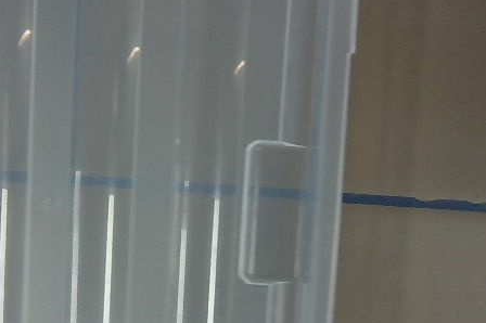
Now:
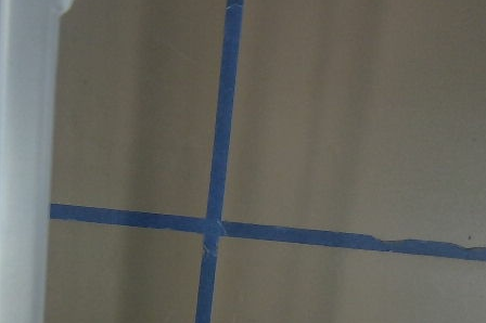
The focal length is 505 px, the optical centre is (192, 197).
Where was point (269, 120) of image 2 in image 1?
[347, 124]
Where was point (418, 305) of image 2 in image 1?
[448, 243]
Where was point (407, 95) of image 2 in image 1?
[432, 106]
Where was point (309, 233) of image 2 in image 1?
[375, 197]
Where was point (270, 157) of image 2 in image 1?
[348, 148]
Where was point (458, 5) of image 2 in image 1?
[459, 51]
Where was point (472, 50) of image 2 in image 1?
[470, 77]
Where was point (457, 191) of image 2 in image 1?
[467, 166]
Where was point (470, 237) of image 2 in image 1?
[478, 197]
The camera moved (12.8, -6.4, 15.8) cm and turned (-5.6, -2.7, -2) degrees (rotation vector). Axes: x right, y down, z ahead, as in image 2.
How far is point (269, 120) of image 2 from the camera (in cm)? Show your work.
Match in image 1: (347, 124)
Lens distortion: small
With the camera's turn undone = (347, 124) rotated by (5.6, 2.7, 2) degrees = (380, 77)
Disparity in x = 380 - 269 = 111 px
Pixels from centre = 380 - 192 = 188 px
Depth = (focal length * move right - pixels from centre * move ahead) / disparity = (505 * 12.8 - 188 * 15.8) / 111 = (6464 - 2970.4) / 111 = 3493.6 / 111 = 31.5 cm
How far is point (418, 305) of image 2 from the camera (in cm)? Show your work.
Match in image 1: (448, 243)
Lens distortion: small
With the camera's turn undone = (448, 243) rotated by (5.6, 2.7, 2) degrees = (476, 204)
Disparity in y = 204 - 305 = -101 px
Pixels from centre = 204 - 197 = 7 px
Depth = (focal length * move down - pixels from centre * move ahead) / disparity = (505 * (-6.4) - 7 * 15.8) / (-101) = (-3232 - 110.6) / (-101) = -3342.6 / (-101) = 33.1 cm
